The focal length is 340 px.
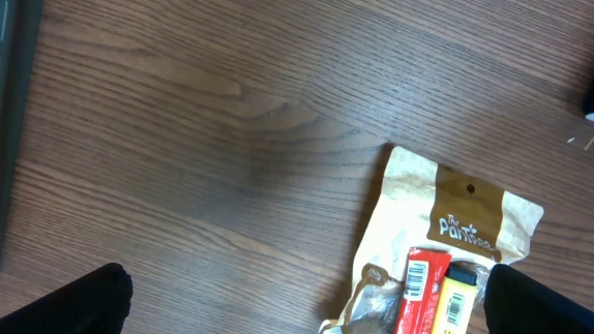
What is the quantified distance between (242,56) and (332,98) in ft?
0.259

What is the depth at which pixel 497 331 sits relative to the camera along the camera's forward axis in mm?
85

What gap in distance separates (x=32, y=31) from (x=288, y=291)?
0.299 meters

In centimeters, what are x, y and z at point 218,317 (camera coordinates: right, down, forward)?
(-7.4, 14.3, 31.9)

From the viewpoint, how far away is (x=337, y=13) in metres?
0.258

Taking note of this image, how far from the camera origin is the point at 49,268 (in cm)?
31.0

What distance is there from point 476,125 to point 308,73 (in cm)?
14.5

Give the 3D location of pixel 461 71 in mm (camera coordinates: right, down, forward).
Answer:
(132, -76, 266)

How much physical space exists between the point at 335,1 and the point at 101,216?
268 millimetres

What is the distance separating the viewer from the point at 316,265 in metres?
0.305

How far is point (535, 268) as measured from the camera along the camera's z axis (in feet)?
0.994

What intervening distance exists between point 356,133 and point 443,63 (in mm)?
88

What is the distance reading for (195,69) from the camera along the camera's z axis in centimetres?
26.9

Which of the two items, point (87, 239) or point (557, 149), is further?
point (87, 239)

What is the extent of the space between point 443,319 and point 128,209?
27.9 centimetres

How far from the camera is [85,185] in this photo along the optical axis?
0.292m

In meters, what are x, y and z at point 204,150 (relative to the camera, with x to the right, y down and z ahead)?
(-0.078, -0.014, 0.283)

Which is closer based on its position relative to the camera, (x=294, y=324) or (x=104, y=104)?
(x=104, y=104)

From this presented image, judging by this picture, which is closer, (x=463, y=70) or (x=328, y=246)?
(x=463, y=70)

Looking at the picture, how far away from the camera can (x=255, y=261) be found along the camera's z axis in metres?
0.305

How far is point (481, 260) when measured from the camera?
0.264 m
